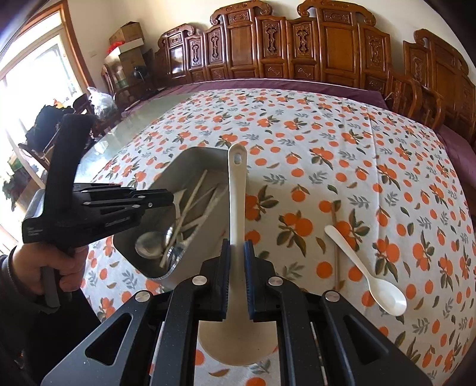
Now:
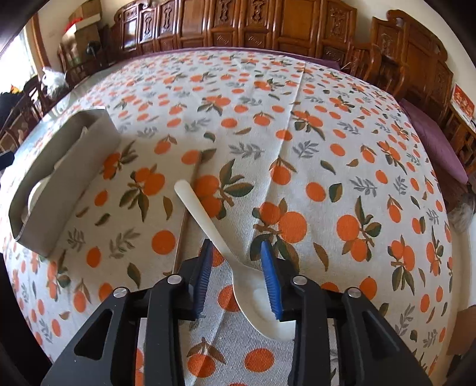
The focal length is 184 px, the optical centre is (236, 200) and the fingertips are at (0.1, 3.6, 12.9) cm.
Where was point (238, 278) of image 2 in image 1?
[372, 285]
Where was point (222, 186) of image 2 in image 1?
[352, 228]
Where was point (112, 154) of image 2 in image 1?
[246, 196]
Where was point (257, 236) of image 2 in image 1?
[377, 260]
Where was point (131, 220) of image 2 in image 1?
[293, 255]
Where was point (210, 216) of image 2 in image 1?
[350, 250]
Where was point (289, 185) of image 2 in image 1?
[388, 226]
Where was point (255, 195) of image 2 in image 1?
[372, 234]
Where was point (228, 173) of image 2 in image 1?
[353, 219]
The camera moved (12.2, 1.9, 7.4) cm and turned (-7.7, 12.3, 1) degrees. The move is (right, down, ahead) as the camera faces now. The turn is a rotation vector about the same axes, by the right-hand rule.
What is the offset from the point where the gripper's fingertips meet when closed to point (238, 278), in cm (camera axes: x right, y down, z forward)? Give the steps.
Same point in image 1: (372, 285)
Lens distortion: too large to triangulate
Depth ~ 12.4 cm
Right of the camera ~ 0.1 cm
Down from the camera ~ 5.6 cm
From the fingertips = (right, down, depth) - fingertips = (0.1, 5.6, 12.4) - (0.1, 3.6, 12.9) = (0.0, 2.0, -0.5) cm
If I closed now, would that point be between the fingertips? maybe
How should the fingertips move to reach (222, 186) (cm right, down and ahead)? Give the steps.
Same point in image 1: (352, 228)
Lens distortion: too large to triangulate
Depth ~ 16.8 cm
Right of the camera = (x - centre x) * depth / focal length = (222 - 236) * 16.8 / 184 = -1.3 cm
Down from the camera = (y - centre y) * depth / focal length = (186 - 200) * 16.8 / 184 = -1.3 cm
From the fingertips = (right, down, depth) - fingertips = (-1.3, -1.3, 16.8) - (0.1, 3.6, 12.9) = (-1.4, -4.9, 3.9) cm
If I closed now, would that point be between the fingertips? no
